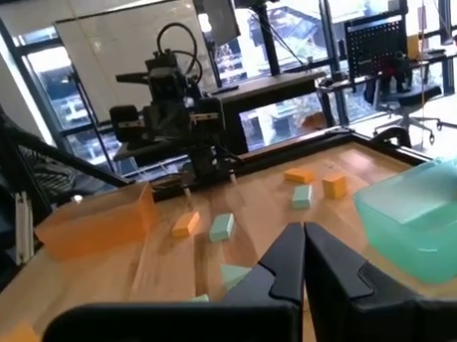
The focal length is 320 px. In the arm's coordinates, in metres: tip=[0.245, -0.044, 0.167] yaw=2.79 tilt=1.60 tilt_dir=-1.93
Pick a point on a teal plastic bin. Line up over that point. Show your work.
Teal plastic bin: pixel (450, 212)
Going straight down, the gripper lands: below the picture
Offset right in the picture ≈ 0.190 m
Offset up in the picture ≈ 0.290 m
Picture right, in the arm's axes = (cos(yaw), sin(yaw)) = (cos(2.79), sin(2.79)) = (-0.939, 0.344)
Picture up, in the arm's axes = (-sin(yaw), cos(yaw)) = (-0.344, -0.939)
Move = offset right × picture right + offset up × picture up = 0.190 × (-0.939, 0.344) + 0.290 × (-0.344, -0.939) = (-0.278, -0.207) m
Goal = tip + move = (0.245, -0.044) + (-0.278, -0.207) = (-0.033, -0.251) m
Length of the move = √((-0.278)² + (-0.207)²) = 0.347 m
Lined up already (within 0.02 m)? 0.347 ≥ 0.02, so no
